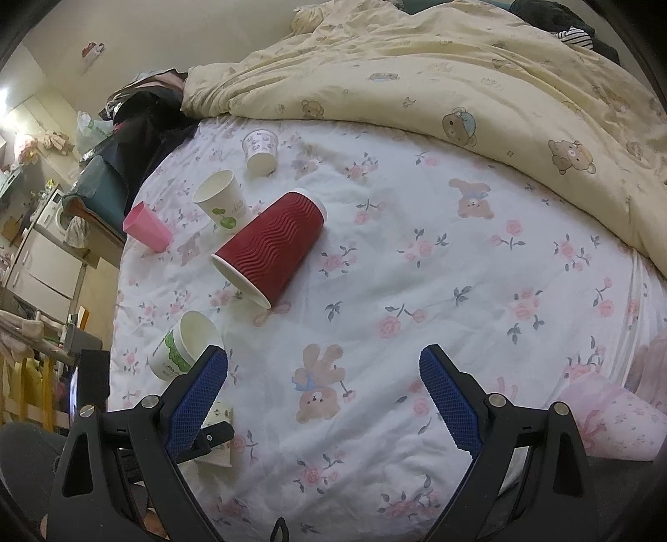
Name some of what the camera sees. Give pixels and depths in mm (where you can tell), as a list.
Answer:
- pink cup (146, 227): 377 mm
- yellow quilt (459, 71)
- red ribbed cup (271, 246): 250 mm

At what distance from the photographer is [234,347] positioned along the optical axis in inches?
10.90

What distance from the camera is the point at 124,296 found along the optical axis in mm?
375

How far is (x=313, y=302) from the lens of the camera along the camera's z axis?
0.893 feet

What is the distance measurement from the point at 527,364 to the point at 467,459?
0.093 meters

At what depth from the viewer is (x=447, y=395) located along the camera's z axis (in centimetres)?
8.2

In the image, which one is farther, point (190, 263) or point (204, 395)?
point (190, 263)

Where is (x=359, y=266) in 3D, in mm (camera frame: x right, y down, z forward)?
(39, -12, 275)

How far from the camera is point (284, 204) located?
274mm

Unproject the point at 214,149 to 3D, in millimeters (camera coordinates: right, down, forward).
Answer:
(-269, -316, 539)

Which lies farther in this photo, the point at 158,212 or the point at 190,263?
the point at 158,212

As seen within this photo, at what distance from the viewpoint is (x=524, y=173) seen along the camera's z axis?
0.754 ft

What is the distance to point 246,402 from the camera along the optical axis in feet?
0.783

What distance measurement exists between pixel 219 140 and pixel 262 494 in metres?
0.719

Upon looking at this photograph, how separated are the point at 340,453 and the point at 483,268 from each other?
0.215 meters

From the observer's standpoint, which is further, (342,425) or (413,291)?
(413,291)

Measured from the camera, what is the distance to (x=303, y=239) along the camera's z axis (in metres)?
0.276

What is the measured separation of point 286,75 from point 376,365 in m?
0.661
